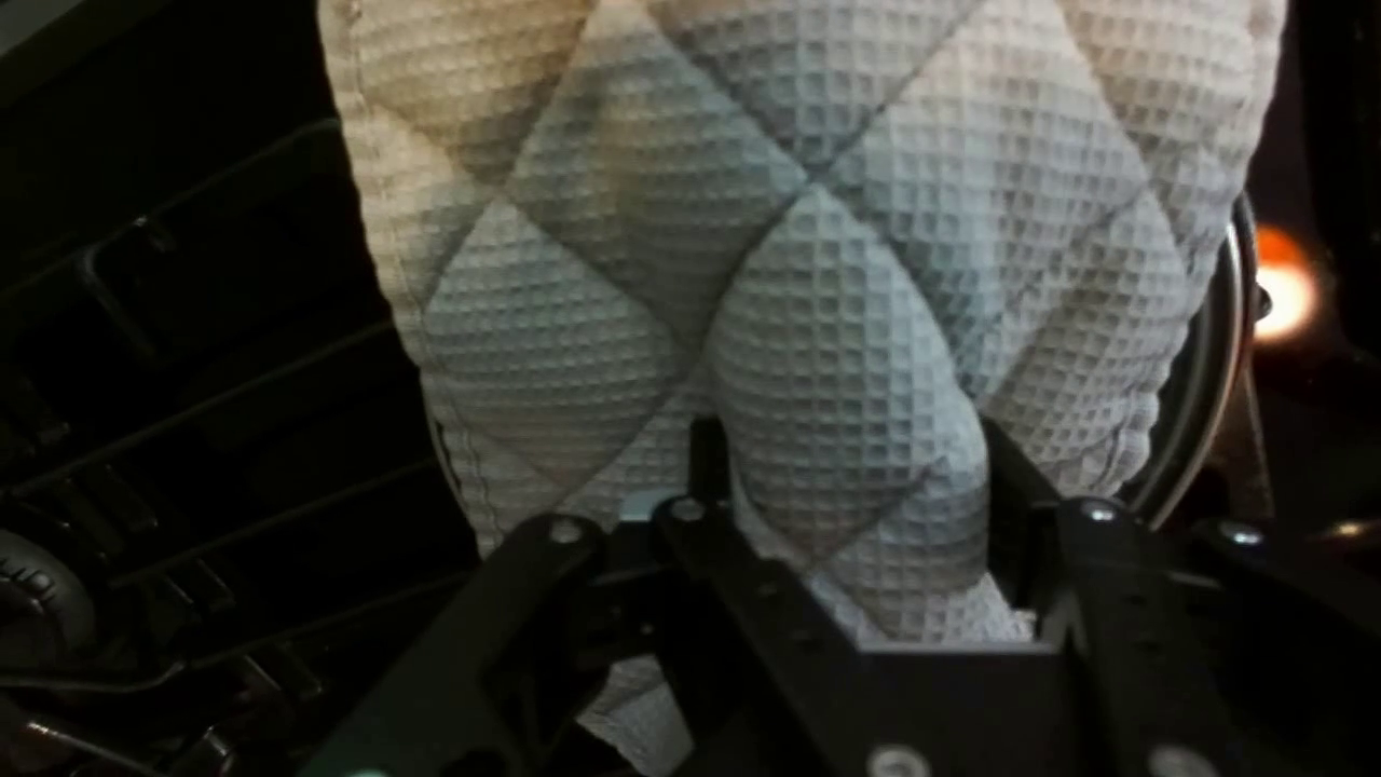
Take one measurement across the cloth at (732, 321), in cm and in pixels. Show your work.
Actual size ≈ 15.2 cm
Opposite edges: (396, 321), (1187, 321)
Apparent size = 1187 − 396 = 791 px
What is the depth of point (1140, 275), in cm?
14.6
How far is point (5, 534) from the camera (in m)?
0.376
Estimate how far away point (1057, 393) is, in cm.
15.5
